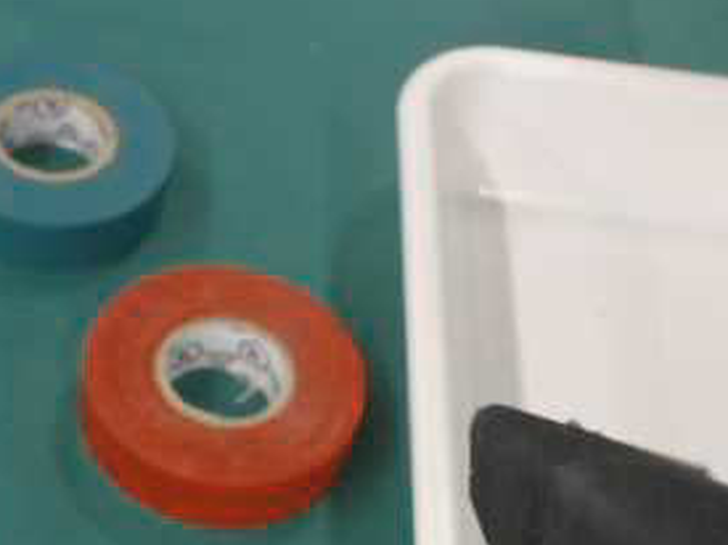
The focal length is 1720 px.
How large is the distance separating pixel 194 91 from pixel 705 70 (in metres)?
0.18

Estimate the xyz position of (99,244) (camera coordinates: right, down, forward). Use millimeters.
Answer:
(-71, -8, 461)

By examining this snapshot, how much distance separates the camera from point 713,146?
0.52 metres

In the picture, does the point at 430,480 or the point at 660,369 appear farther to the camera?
the point at 660,369

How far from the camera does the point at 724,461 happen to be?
1.538 feet

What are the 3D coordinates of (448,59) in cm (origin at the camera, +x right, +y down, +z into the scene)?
(2.4, -6.0, 49.5)

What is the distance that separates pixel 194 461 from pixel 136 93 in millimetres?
134

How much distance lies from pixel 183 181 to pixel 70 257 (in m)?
0.05

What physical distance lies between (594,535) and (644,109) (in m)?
0.40

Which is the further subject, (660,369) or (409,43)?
(409,43)

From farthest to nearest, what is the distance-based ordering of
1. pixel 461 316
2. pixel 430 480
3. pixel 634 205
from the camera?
pixel 634 205 → pixel 461 316 → pixel 430 480

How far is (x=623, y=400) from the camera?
18.73 inches

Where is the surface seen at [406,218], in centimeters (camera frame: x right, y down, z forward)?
(1.1, -1.4, 45.3)

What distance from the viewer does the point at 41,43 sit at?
0.53 meters

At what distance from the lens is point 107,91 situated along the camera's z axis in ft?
1.62

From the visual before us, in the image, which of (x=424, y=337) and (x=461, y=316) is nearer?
(x=424, y=337)

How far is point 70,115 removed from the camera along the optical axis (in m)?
0.49

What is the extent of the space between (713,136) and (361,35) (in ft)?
0.39

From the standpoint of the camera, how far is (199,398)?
0.44m

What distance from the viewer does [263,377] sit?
17.35 inches

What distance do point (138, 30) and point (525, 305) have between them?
151mm

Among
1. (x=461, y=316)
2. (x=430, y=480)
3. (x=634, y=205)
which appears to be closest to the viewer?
(x=430, y=480)

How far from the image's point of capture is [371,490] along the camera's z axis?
43.6 centimetres
